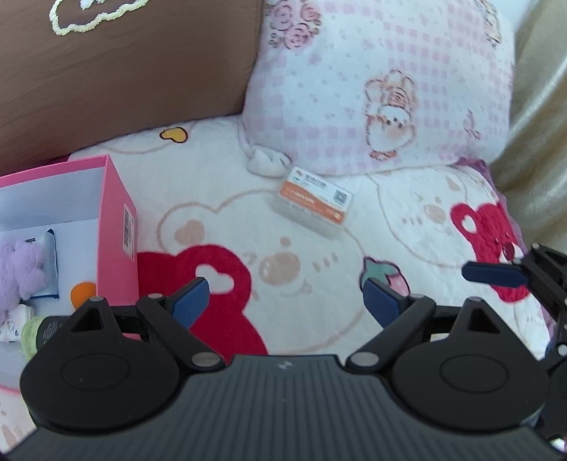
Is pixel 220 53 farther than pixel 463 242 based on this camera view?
No

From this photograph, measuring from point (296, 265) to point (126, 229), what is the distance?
0.558 ft

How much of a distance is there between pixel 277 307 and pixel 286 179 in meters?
0.134

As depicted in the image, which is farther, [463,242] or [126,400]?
[463,242]

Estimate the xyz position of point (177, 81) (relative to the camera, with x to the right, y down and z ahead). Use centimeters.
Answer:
(-12.2, -17.0, 25.9)

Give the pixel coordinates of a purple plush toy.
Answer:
[13,270]

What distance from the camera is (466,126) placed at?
1.161 feet

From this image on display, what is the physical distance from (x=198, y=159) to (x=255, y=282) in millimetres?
158

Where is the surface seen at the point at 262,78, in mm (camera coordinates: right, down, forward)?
(-25, -173, 275)

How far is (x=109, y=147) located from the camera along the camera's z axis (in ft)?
0.915

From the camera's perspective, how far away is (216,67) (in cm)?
25.8

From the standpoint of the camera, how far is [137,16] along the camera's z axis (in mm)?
173

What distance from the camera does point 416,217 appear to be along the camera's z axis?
332 millimetres

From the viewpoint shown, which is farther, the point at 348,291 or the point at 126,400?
the point at 348,291

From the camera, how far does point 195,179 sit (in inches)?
11.47

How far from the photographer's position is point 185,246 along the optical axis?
25.9 centimetres

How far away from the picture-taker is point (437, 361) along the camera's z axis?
49 millimetres

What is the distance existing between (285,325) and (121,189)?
0.196 m
